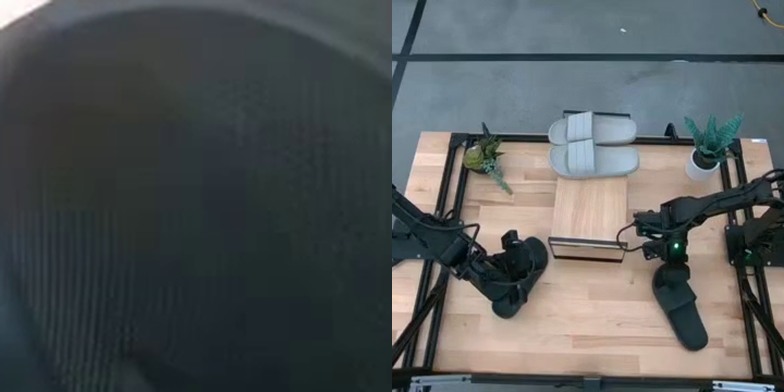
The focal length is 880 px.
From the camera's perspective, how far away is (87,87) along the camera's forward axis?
109 mm

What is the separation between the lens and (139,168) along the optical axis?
0.357 ft

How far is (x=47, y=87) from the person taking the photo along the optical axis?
108 millimetres

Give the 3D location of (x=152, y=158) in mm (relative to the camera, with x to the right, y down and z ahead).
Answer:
(-5, -5, 109)

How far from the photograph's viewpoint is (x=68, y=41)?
0.355 feet

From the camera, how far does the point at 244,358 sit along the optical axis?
0.349 feet

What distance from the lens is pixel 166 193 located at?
10.9cm

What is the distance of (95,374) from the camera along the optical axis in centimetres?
10.3

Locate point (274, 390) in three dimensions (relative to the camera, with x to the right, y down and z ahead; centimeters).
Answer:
(0.8, 2.2, 10.5)

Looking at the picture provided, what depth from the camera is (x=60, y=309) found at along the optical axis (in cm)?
10.4

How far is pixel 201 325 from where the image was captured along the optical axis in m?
0.11
